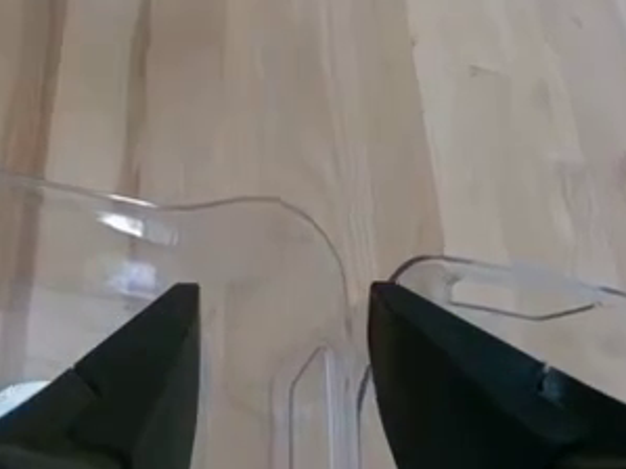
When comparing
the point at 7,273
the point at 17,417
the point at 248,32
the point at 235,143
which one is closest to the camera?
the point at 17,417

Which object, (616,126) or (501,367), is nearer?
(501,367)

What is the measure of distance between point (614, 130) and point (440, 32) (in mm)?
160

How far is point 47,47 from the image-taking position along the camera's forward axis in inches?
13.33

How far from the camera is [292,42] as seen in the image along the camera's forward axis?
1.389 ft

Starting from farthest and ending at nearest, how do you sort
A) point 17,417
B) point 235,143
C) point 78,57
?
point 235,143 → point 78,57 → point 17,417

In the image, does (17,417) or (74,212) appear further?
(74,212)

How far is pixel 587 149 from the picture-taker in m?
0.522

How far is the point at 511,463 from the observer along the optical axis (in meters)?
0.069

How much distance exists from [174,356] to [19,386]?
229mm

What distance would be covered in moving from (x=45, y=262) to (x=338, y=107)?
0.674ft

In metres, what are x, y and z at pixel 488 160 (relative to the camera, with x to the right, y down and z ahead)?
(0.115, -0.050, 0.469)

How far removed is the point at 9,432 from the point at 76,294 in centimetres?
25.4

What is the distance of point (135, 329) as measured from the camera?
0.085 metres

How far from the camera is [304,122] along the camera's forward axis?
40.5 cm

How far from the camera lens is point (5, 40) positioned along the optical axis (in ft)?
1.074

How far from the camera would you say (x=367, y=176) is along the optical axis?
16.22 inches

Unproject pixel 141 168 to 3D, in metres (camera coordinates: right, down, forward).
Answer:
(-0.089, -0.034, 0.340)

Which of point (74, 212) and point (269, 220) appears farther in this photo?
point (269, 220)

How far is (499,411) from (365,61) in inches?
15.77

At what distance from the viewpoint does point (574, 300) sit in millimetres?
455

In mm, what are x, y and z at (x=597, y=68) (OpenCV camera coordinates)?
(225, -135, 571)
